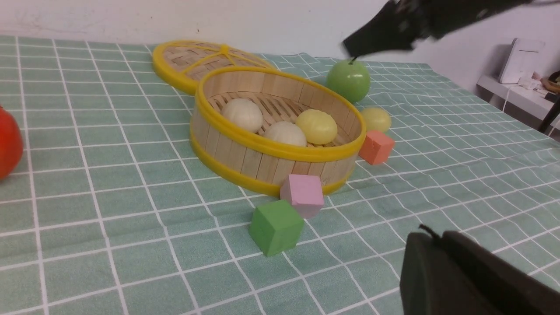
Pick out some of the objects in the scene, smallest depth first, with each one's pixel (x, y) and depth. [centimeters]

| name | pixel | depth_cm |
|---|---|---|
| green block | [276, 227] | 34.8 |
| pink block | [304, 193] | 40.1 |
| round wooden basket | [253, 162] | 42.2 |
| white ball | [284, 132] | 44.5 |
| white ball | [243, 113] | 46.4 |
| yellow ball | [318, 127] | 49.3 |
| orange block | [376, 148] | 55.1 |
| round wooden basket | [182, 64] | 62.8 |
| yellow ball | [376, 118] | 63.5 |
| white device | [522, 60] | 123.5 |

